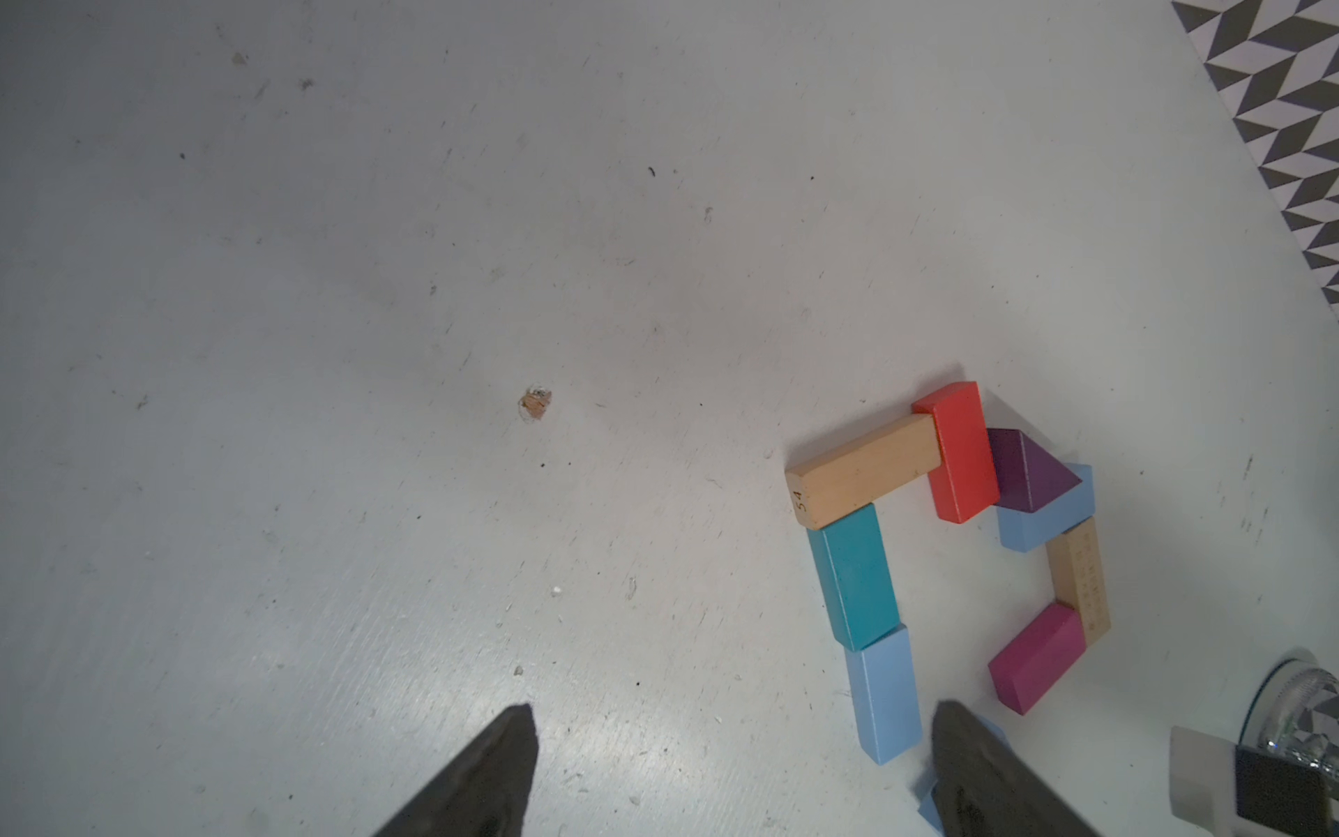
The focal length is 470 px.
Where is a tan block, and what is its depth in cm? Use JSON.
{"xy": [876, 463], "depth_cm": 21.5}
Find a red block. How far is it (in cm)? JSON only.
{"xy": [964, 486], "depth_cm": 23.6}
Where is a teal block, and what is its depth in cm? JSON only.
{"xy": [848, 542], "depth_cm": 21.2}
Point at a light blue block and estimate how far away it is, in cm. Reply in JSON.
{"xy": [1025, 530], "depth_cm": 25.9}
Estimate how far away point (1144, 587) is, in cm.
33.3
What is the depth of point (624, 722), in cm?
19.4
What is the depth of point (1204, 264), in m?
0.334
